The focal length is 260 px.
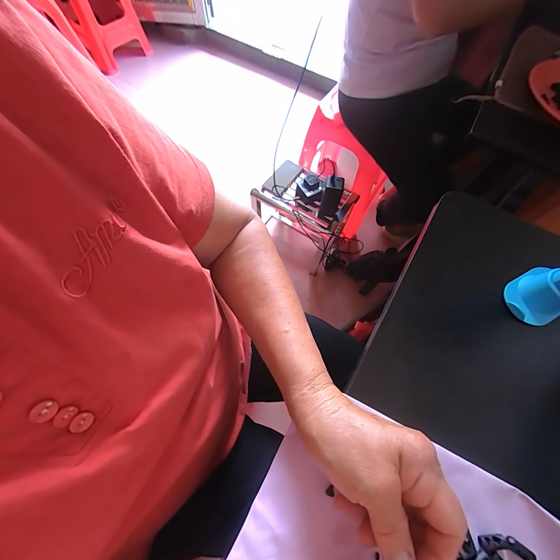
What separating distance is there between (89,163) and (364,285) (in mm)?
1024

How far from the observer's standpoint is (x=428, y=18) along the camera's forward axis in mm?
557

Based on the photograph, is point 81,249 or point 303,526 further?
point 303,526

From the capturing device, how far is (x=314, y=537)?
0.669 ft

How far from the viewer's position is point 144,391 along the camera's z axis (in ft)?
0.61

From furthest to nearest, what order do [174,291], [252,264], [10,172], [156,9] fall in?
[156,9] > [252,264] > [174,291] > [10,172]

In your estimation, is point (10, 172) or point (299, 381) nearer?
point (10, 172)

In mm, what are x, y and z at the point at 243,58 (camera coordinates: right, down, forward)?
(-220, -1352, 1610)

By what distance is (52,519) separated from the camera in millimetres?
152

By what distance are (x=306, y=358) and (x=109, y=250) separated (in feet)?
0.54

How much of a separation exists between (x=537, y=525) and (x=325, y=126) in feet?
3.15

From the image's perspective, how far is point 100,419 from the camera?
0.563ft

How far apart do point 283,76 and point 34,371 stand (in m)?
1.95

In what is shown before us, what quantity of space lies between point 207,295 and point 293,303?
0.09 m

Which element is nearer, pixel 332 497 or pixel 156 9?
pixel 332 497

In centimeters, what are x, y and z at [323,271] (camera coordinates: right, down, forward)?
(18.5, -3.6, 110.6)

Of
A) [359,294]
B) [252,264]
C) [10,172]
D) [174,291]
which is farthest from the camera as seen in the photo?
[359,294]

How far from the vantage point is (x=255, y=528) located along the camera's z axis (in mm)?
213

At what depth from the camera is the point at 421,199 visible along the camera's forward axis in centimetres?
93.6

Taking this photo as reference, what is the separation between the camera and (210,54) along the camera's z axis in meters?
1.69

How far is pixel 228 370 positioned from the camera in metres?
0.31

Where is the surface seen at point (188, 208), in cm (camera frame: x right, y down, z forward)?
(-7.5, -5.8, 21.4)

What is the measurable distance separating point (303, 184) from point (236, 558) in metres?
0.84
